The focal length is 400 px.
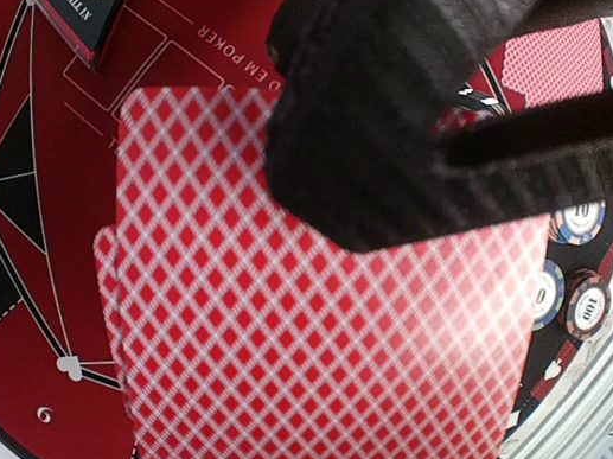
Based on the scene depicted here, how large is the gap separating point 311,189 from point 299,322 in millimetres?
22

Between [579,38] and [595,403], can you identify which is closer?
[579,38]

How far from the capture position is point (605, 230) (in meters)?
0.203

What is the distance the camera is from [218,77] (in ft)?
0.571

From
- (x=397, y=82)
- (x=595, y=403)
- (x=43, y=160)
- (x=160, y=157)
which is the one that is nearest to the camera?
(x=397, y=82)

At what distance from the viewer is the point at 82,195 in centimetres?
17.4

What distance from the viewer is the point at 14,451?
0.611 feet

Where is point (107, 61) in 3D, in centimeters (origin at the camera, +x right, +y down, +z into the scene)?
(-9.7, -8.2, 16.7)

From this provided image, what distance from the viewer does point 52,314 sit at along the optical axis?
0.588 ft

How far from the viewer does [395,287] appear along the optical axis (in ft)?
0.169

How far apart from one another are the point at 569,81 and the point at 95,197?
266 millimetres

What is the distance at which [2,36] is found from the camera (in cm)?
15.8

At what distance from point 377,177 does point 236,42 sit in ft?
0.546

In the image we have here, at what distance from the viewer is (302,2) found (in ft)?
0.198

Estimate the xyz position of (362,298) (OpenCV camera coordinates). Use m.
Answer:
(0.007, 0.009, 0.051)

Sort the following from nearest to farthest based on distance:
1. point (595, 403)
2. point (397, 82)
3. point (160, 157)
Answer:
point (397, 82) < point (160, 157) < point (595, 403)

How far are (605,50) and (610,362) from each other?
0.711 ft

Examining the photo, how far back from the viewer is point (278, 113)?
0.121 feet

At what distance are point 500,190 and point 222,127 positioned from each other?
0.108ft

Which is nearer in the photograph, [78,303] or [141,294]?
[141,294]

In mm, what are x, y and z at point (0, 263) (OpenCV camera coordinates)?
(-166, 17, 173)

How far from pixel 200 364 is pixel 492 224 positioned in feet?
0.134

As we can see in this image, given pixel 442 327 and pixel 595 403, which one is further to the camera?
pixel 595 403
